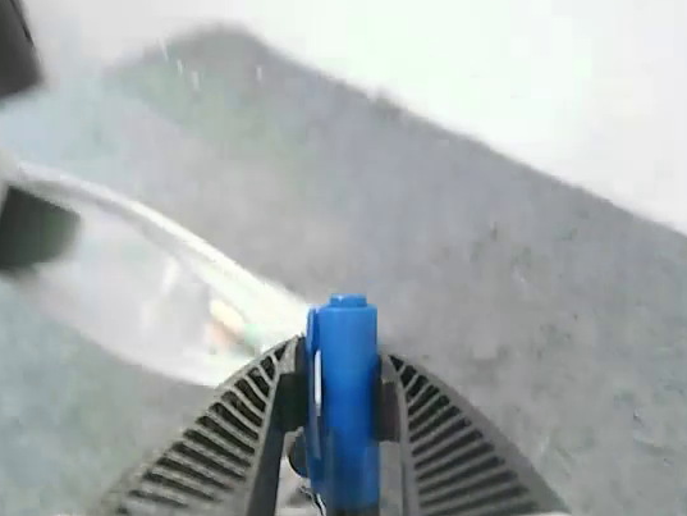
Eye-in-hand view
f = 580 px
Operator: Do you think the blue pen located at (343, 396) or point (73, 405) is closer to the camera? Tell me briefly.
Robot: The blue pen located at (343, 396) is nearer.
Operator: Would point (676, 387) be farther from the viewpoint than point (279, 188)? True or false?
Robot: false
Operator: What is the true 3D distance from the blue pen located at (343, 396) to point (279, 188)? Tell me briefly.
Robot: Looks like 349 mm.
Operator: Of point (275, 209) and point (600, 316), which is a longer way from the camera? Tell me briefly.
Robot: point (275, 209)
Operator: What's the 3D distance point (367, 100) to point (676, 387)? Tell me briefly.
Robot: Straight line: 348 mm.
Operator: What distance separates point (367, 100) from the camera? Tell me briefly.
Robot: Roughly 535 mm from the viewpoint.
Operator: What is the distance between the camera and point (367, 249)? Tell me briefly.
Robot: Somewhere near 411 mm.
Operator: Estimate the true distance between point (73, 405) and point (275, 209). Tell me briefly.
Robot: Best guess: 187 mm.
